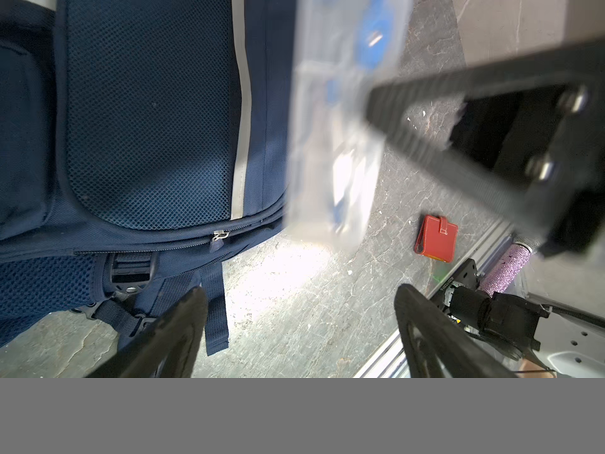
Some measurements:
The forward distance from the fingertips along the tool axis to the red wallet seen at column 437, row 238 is 26.9 cm.
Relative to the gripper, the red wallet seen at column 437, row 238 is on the right.
